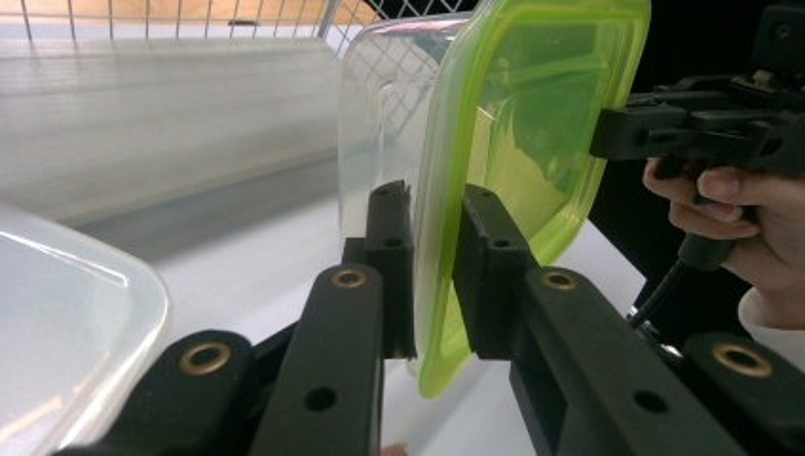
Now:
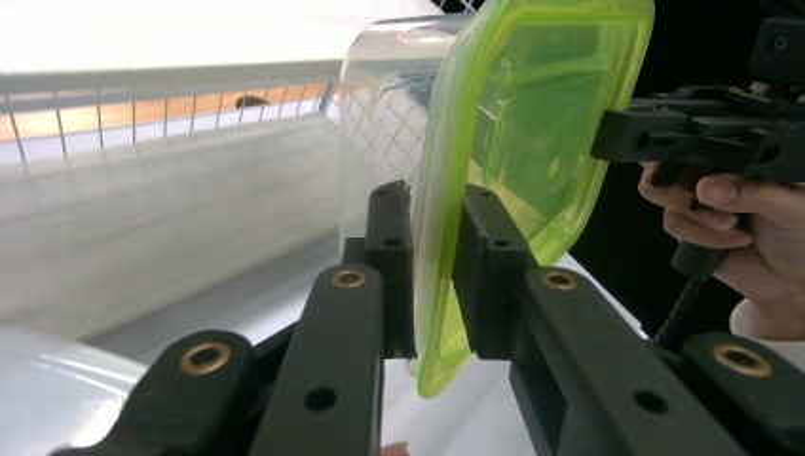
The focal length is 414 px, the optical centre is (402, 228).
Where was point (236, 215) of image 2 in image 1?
[222, 125]
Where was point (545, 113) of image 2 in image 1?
moved
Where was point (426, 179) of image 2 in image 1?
moved
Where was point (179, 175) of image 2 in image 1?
[160, 78]
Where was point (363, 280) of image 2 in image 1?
on the gripper
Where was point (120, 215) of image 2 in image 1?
[91, 108]
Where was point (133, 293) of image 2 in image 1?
[102, 188]
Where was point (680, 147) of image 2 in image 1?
moved
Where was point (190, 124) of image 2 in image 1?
[176, 29]
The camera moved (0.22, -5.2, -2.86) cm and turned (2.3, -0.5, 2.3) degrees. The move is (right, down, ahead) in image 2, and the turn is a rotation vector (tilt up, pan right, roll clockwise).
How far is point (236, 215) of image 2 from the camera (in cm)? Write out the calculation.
In image 1: (222, 125)
Lens distortion: small
Corrected for the turn = (222, 125) rotated by (-2.3, 0.5, -2.3) degrees = (224, 150)
Parallax in y = 150 - 215 = -65 px
Pixels from centre = 150 - 228 = -78 px
Depth = (focal length * move down - pixels from centre * move ahead) / parallax = (414 * (-5.2) - (-78) * (-2.86)) / (-65) = (-2152.8 - 223.08) / (-65) = -2375.88 / (-65) = 36.6 cm
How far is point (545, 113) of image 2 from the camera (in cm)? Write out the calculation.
In image 1: it moved, so can't triangulate
Estimated depth: about 18.0 cm
